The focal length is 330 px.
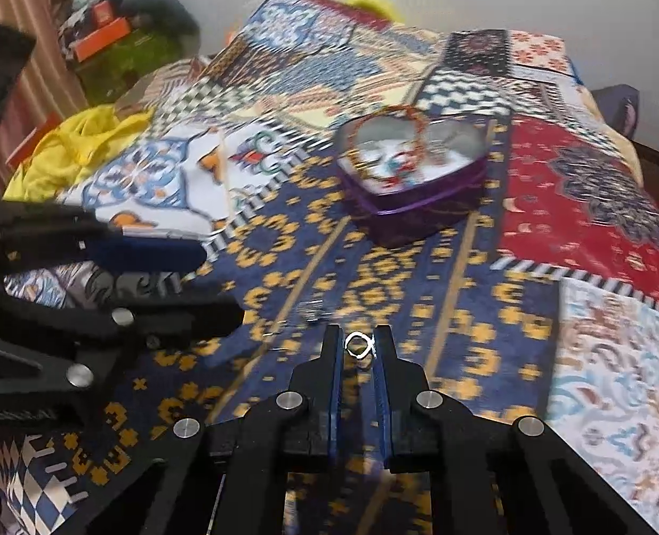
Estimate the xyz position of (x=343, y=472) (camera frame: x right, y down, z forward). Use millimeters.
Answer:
(4, 74, 102)

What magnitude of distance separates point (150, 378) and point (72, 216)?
84 millimetres

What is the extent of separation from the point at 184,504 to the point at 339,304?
0.115 m

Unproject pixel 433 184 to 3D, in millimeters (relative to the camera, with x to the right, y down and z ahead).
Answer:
(50, -41, 152)

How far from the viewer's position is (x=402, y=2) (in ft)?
3.274

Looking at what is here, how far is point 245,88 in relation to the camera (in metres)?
0.360

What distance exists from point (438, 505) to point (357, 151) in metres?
0.190

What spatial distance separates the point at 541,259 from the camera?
142mm

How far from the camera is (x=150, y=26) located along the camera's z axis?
1120 mm

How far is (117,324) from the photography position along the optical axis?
0.270ft

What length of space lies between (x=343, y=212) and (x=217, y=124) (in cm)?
17.3

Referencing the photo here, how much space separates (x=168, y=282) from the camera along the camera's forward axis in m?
0.165

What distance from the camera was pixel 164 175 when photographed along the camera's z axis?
8.63 inches

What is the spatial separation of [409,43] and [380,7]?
2.573 ft

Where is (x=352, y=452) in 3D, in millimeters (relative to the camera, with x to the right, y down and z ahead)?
(7, 68, 107)

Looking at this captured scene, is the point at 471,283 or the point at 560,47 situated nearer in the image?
the point at 471,283

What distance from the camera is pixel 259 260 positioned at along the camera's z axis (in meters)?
0.181

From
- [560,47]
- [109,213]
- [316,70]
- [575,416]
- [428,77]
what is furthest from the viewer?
[560,47]

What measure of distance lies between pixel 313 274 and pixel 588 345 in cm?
13.6

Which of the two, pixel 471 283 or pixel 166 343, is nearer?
pixel 166 343

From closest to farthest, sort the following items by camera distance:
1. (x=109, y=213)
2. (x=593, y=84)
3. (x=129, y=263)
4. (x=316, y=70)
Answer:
(x=129, y=263) < (x=109, y=213) < (x=316, y=70) < (x=593, y=84)

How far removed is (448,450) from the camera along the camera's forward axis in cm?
6.0

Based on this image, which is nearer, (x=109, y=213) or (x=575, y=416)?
(x=575, y=416)
